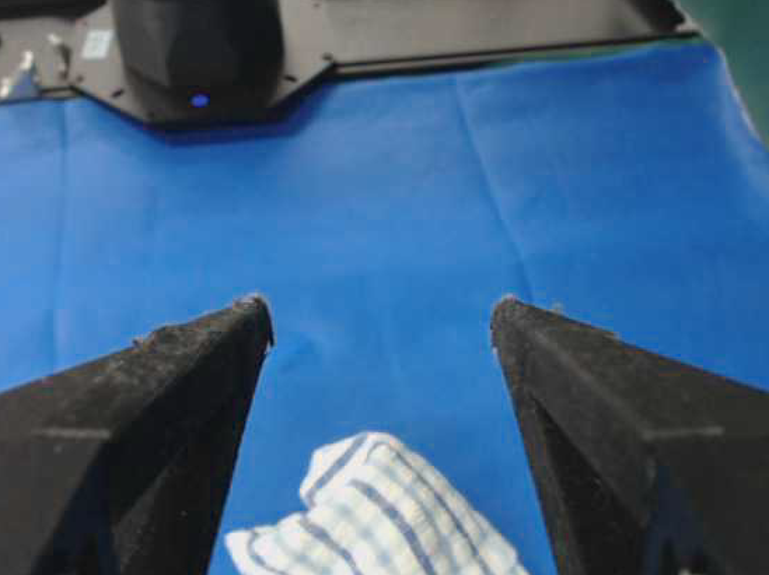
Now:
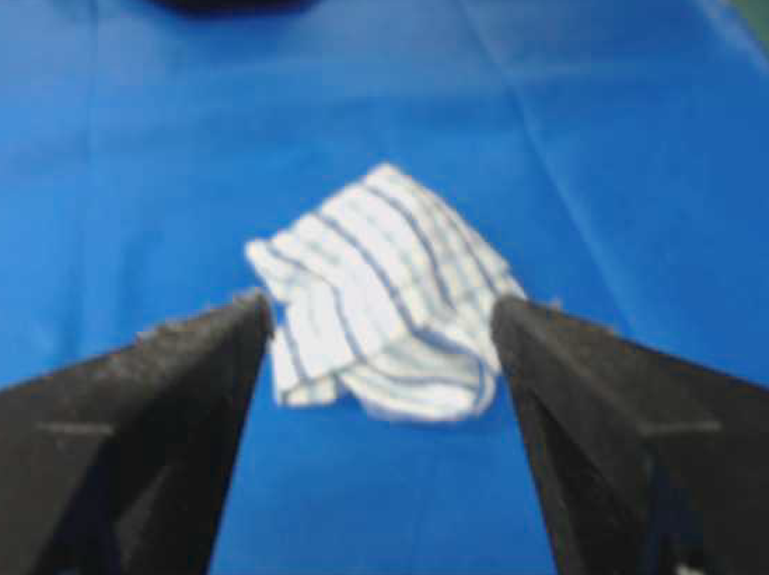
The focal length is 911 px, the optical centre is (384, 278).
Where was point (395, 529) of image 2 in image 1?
out of view
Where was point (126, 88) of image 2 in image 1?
[98, 247]
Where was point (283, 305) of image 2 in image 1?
out of view
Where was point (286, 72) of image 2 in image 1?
[274, 224]
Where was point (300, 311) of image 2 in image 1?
out of view
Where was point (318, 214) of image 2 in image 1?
[308, 513]
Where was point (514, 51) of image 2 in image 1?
[524, 196]
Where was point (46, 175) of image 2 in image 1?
[9, 376]
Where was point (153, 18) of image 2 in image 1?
[128, 144]
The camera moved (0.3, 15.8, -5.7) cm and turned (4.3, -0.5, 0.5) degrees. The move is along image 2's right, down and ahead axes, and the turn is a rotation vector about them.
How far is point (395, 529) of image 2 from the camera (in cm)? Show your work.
In image 1: out of view, so can't triangulate
Depth ≈ 37.4 cm
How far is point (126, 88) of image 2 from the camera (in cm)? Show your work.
In image 1: (98, 247)
Lens distortion: small
Without the rotation = (98, 247) rotated by (-4.3, 0.5, -0.5) degrees = (107, 318)
Disparity in y = 318 − 88 = 230 px
Pixels from centre = 318 − 278 = 40 px
Depth = (focal length × move down − pixels from centre × move ahead) ÷ disparity = (911 × 15.8 − 40 × (-5.7)) ÷ 230 = (14393.8 − (-228)) ÷ 230 = 14621.8 ÷ 230 = 63.6 cm
